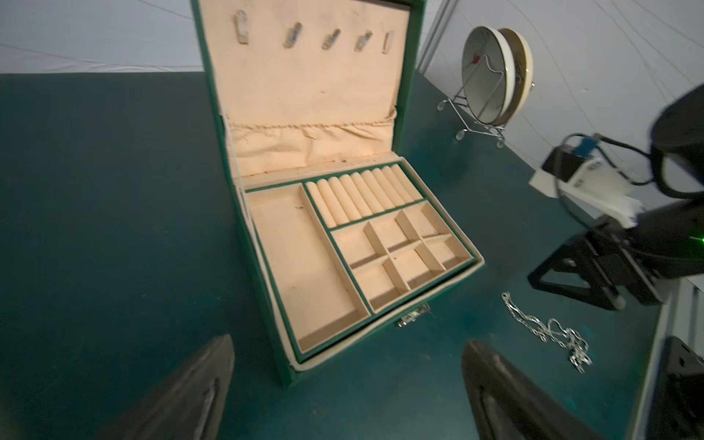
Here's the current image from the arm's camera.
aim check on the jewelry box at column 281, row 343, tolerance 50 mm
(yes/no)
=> No
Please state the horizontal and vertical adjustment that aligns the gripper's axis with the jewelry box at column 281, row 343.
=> Left: 48 mm, down: 70 mm
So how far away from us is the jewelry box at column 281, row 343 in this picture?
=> 177 mm
